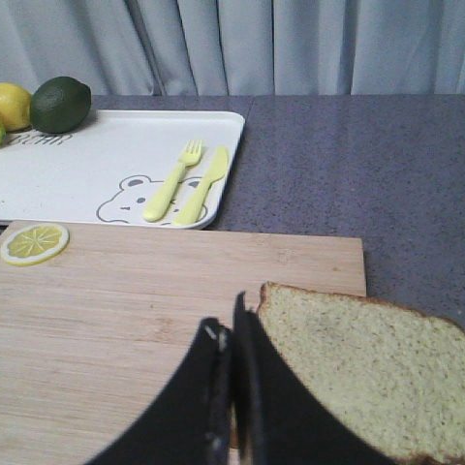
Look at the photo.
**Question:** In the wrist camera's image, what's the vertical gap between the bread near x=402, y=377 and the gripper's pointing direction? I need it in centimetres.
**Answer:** 11.3 cm down.

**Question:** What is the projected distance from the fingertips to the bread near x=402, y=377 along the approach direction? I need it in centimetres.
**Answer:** 13.4 cm.

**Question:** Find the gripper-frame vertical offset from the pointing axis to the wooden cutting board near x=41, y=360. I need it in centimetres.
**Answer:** 13.4 cm down.

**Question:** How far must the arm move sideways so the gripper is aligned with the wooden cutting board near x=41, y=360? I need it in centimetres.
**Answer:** 12.8 cm to the left.

